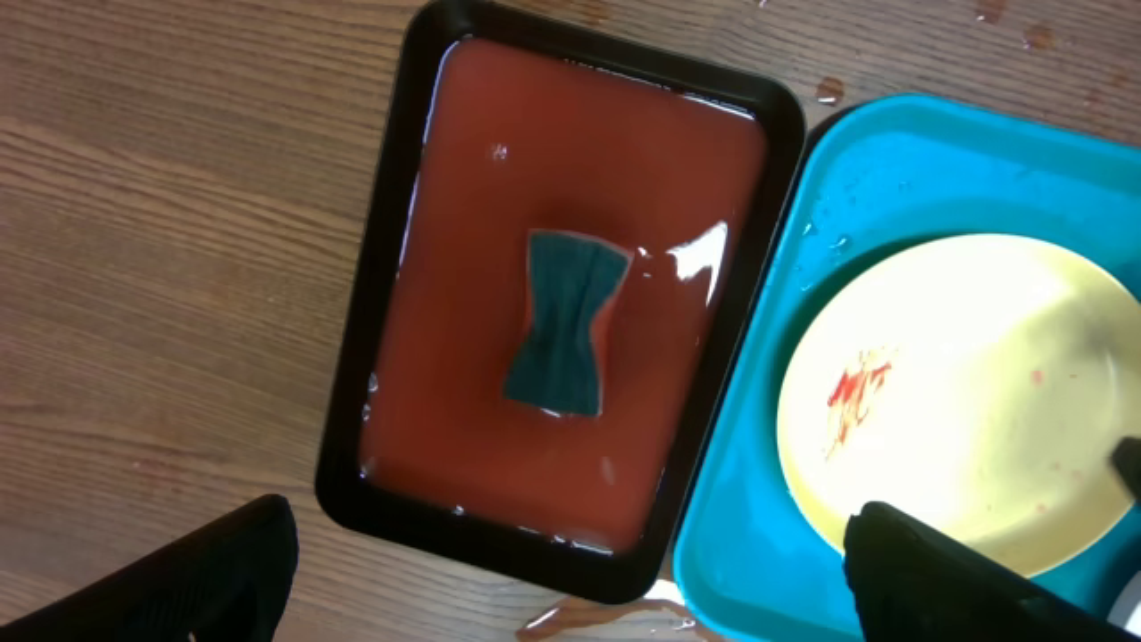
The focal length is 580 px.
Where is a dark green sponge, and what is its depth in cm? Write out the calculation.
Pixel: (576, 264)
Opposite edges: (553, 411), (582, 234)
Span in pixels = sqrt((582 - 553)**2 + (411 - 234)**2) = 179 px
Physical span ~ 9.2 cm
Distance = focal length * physical span / span in pixels = 580 * 9.2 / 179 = 29.8 cm
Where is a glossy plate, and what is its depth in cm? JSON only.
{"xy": [960, 409], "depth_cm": 30.8}
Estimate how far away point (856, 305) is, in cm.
29.9
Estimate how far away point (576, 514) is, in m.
0.333
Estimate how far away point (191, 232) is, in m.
0.328
